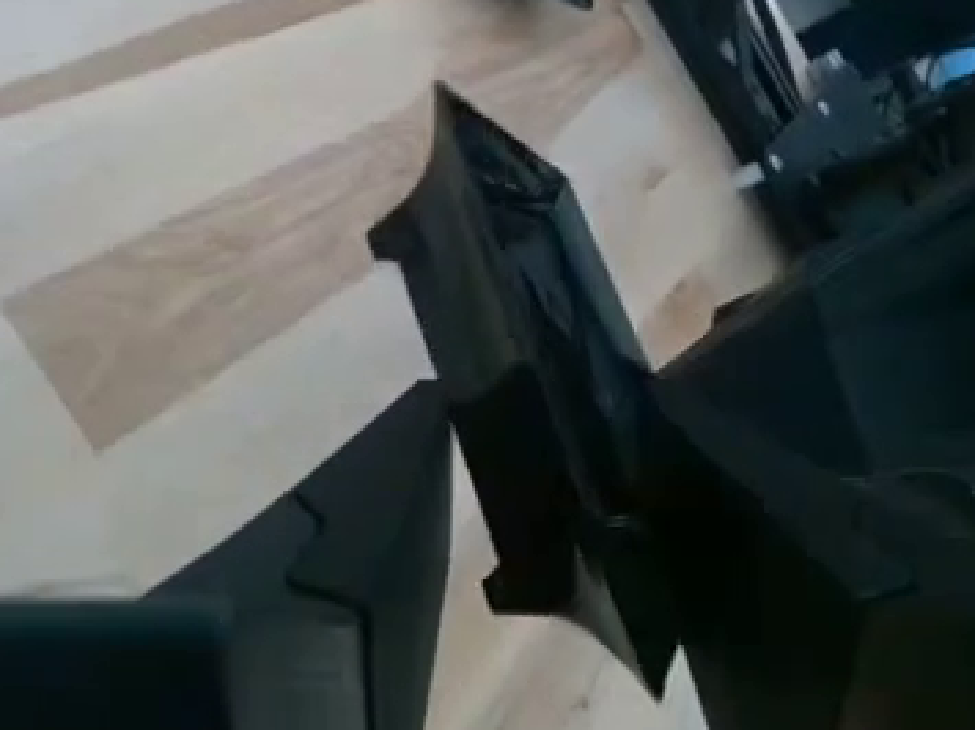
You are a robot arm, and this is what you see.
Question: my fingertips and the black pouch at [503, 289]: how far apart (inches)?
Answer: 0.8 in.

